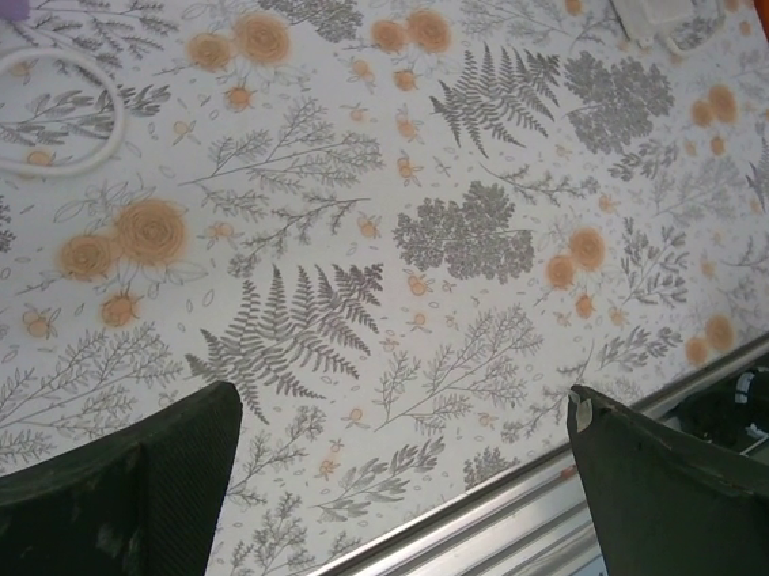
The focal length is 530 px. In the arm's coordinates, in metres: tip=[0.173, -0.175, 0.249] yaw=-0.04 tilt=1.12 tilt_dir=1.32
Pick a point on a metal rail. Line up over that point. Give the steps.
Metal rail: pixel (511, 556)
Spot straight below the gripper: (269, 419)
Error right in the image ≈ 0.196 m
Error up in the image ≈ -0.103 m
Image right, in the arm's axes = (cos(yaw), sin(yaw)) = (cos(-0.04), sin(-0.04)) = (0.999, -0.040)
Image up, in the arm's axes = (-sin(yaw), cos(yaw)) = (0.040, 0.999)
Move = error right * image right + error up * image up = 0.196 * (0.999, -0.040) + (-0.103) * (0.040, 0.999) = (0.192, -0.111) m
Goal = tip + move = (0.173, -0.175) + (0.192, -0.111) = (0.365, -0.286) m
Length of the move = sqrt(0.192^2 + (-0.111)^2) = 0.222 m
Lined up already (within 0.02 m)? 0.222 >= 0.02, so no
